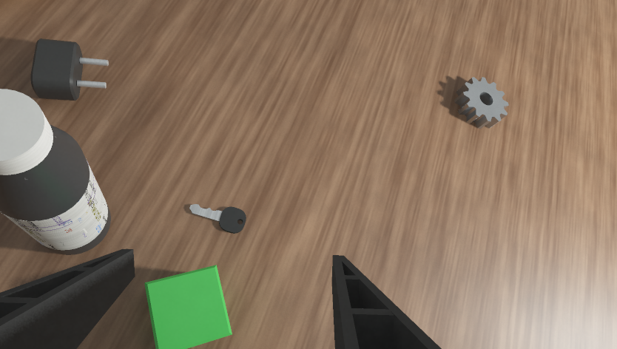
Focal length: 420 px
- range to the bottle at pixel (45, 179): 17.5 cm
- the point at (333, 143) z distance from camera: 34.9 cm
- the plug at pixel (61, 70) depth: 28.0 cm
